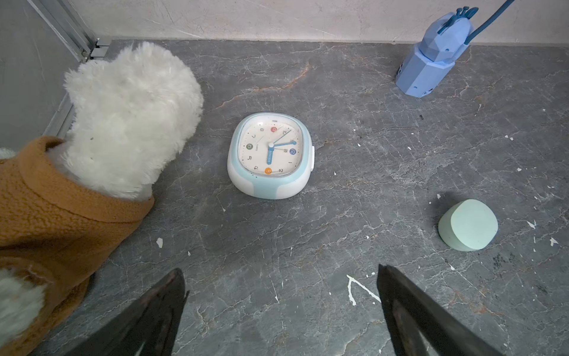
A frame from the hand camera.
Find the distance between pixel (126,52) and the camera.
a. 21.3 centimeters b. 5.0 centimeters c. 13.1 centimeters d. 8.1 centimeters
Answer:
c
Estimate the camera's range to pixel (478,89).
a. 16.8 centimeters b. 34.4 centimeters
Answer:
b
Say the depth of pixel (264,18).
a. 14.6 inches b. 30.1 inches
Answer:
a
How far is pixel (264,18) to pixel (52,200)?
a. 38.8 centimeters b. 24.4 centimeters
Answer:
a
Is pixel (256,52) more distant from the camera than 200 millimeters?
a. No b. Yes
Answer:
b
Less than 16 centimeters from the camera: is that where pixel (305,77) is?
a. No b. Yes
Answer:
a
